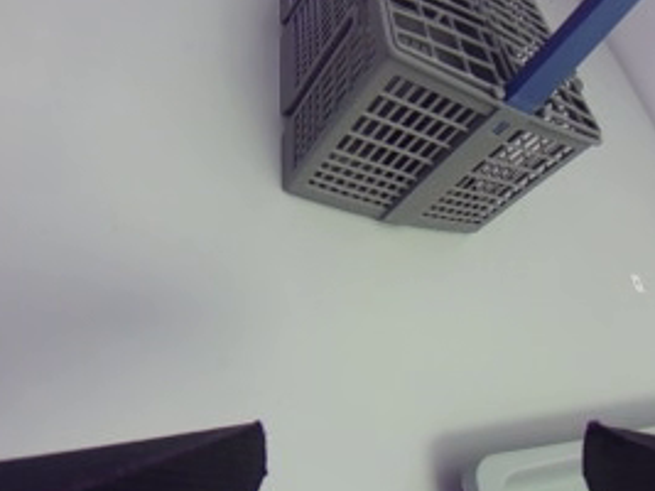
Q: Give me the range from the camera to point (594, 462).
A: 3.5 in.
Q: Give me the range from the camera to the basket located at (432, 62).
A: 9.4 in.
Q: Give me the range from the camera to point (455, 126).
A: 10.6 in.
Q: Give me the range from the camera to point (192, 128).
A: 12.4 in.
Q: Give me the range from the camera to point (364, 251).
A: 12.9 in.
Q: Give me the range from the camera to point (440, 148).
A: 11.2 in.
